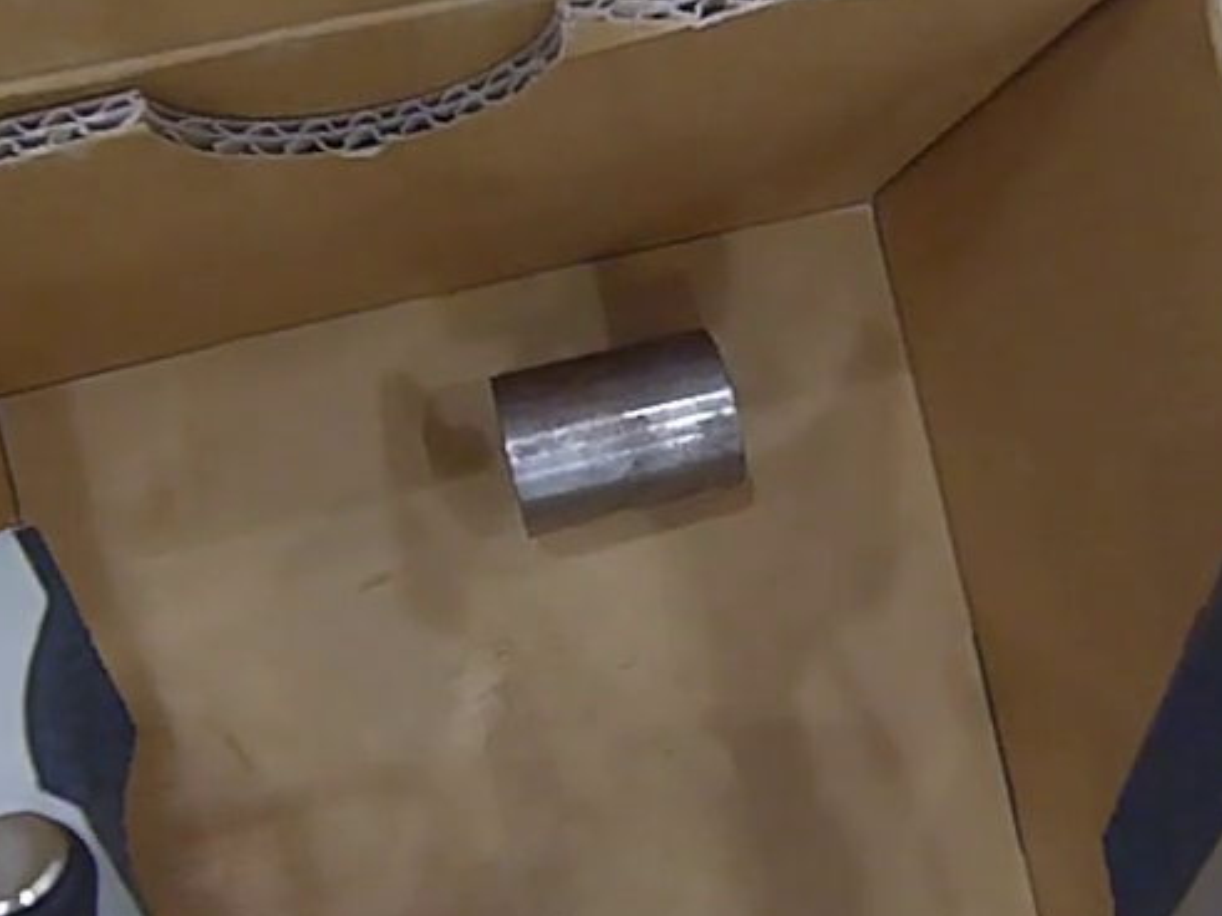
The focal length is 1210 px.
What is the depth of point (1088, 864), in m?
0.267
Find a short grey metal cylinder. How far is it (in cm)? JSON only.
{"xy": [623, 436], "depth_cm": 26.2}
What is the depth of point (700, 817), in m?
0.294
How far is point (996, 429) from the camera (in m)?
0.258
